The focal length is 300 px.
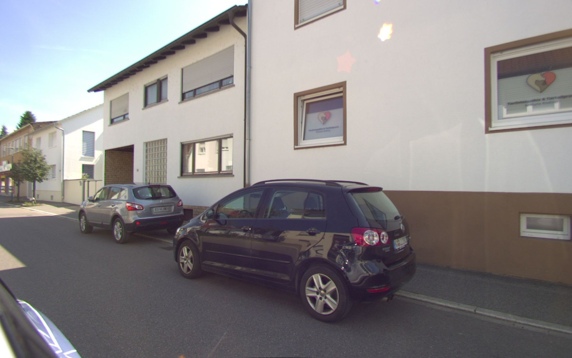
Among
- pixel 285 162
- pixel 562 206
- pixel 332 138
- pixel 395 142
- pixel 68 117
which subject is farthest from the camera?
pixel 68 117

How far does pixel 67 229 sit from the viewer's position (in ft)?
33.6

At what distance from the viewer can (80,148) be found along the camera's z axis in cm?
2523

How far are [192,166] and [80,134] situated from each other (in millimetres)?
20135

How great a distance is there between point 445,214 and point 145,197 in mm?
7580

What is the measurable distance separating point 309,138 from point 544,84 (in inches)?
172

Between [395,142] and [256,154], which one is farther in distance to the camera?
[256,154]

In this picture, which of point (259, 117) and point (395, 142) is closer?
point (395, 142)

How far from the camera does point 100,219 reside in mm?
8596

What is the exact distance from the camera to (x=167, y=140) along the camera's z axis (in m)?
11.8

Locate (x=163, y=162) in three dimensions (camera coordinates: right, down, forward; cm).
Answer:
(-494, -64, 1239)

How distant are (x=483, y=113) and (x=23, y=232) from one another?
502 inches

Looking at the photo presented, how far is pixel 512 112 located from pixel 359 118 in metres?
2.59

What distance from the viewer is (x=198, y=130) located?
10516 millimetres

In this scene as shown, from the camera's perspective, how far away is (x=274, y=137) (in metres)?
7.83

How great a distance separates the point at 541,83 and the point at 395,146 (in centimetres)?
234

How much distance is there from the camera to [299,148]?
7.32m

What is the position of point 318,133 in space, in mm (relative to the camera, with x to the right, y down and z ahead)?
(907, -1065, 7292)

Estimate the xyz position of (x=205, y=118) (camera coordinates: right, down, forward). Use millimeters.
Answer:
(-2612, -1991, 10253)

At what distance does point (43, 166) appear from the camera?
2222 centimetres

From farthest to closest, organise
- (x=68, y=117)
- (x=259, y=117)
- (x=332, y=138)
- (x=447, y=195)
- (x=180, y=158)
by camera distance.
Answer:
(x=68, y=117)
(x=180, y=158)
(x=259, y=117)
(x=332, y=138)
(x=447, y=195)

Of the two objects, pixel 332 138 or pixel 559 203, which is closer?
pixel 559 203

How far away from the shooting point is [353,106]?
21.0 feet
